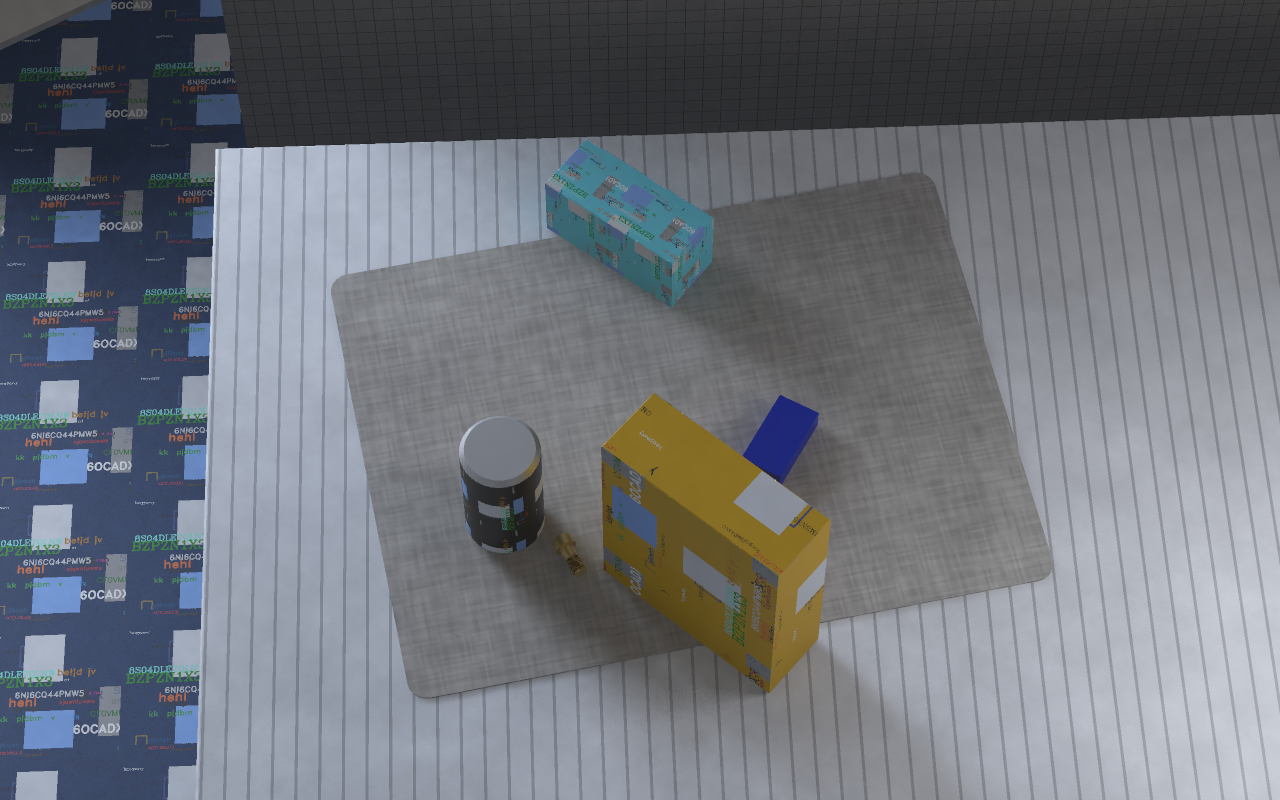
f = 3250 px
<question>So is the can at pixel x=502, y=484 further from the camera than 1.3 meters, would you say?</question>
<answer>yes</answer>
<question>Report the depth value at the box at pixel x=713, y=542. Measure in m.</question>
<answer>Estimated at 2.49 meters.</answer>
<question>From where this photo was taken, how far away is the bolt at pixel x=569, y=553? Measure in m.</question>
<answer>I'd estimate 2.68 meters.</answer>
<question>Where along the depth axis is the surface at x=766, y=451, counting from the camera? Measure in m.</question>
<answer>2.72 meters, roughly.</answer>
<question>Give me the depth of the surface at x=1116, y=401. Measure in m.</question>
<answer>About 2.77 meters.</answer>
